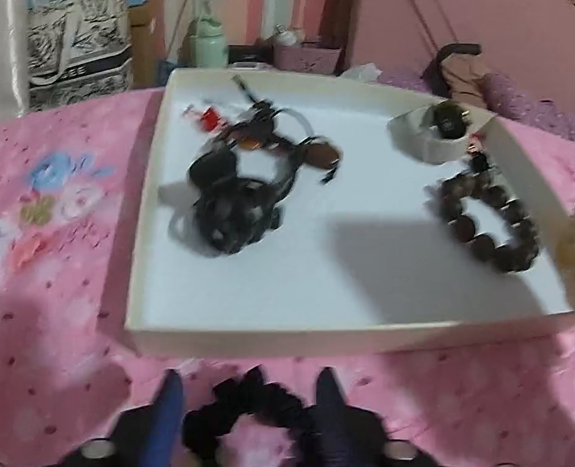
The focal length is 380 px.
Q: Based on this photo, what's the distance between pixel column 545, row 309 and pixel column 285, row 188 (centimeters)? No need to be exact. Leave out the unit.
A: 21
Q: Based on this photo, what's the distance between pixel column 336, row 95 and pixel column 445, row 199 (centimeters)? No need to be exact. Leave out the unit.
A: 14
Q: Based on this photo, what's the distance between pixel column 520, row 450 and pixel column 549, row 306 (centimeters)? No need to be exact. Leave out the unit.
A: 12
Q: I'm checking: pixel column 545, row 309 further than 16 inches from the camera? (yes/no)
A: no
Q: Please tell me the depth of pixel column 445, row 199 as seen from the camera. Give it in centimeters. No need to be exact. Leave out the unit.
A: 26
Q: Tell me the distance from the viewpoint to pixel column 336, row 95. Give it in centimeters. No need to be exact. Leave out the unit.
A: 33
